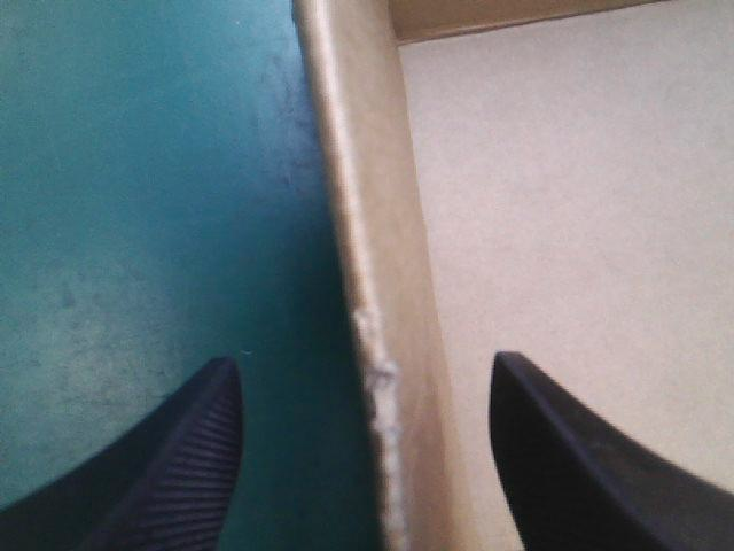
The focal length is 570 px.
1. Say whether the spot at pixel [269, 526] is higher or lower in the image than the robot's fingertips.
Lower.
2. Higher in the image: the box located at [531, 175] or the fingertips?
The box located at [531, 175].
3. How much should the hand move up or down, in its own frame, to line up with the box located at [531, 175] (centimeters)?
Up 3.0 centimeters.
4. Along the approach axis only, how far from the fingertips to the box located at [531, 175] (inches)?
Approx. 3.0 inches.
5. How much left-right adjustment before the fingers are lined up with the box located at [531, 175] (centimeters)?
Right 5.3 centimeters.
